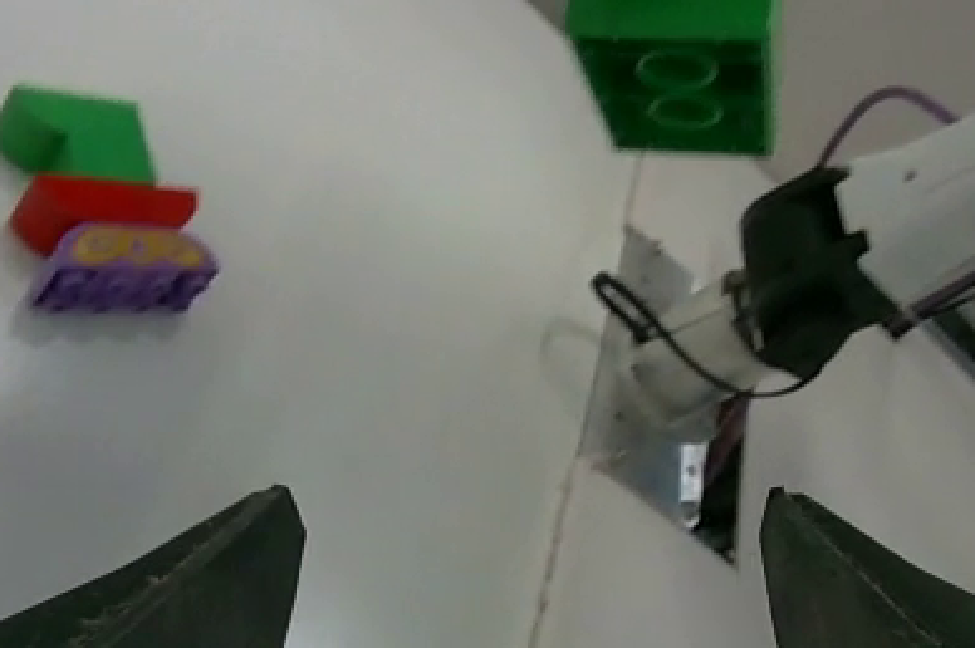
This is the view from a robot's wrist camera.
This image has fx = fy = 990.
Going left to right through the image, is the lime brick @ (49, 129) the first of the lime brick @ (49, 129) and the green brick @ (674, 1) you would count? Answer: yes
Compared with panning right, does panning the camera left carry less or more chance of the lime brick @ (49, 129) blocking the middle of the view? Answer: more
If the goal is to get the purple lego @ (104, 267) nearer the photo's vertical midline, should I tap its left or right side? Answer: left
A point one quarter of the way from the purple lego @ (104, 267) toward the green brick @ (674, 1) lies on which side of the purple lego @ (104, 267), left or right? Answer: right
In a Cartesian frame with y pointing up over the image, would subtracting the y of the purple lego @ (104, 267) from the y of the green brick @ (674, 1) give a negative or positive number? Answer: positive
Looking from the bottom of the picture upward, is the green brick @ (674, 1) seen later than the purple lego @ (104, 267)? Answer: yes
